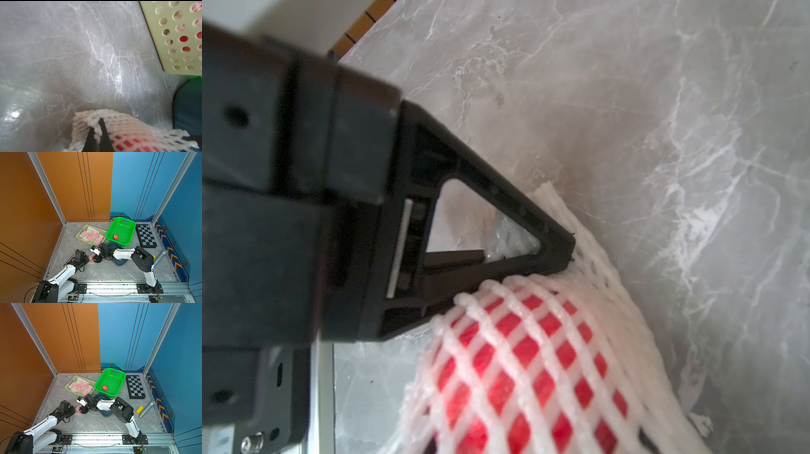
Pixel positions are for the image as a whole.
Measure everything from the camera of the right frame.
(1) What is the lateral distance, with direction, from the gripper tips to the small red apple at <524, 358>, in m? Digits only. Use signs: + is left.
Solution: 0.006
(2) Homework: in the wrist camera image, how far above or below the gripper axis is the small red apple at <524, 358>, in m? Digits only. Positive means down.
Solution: -0.027
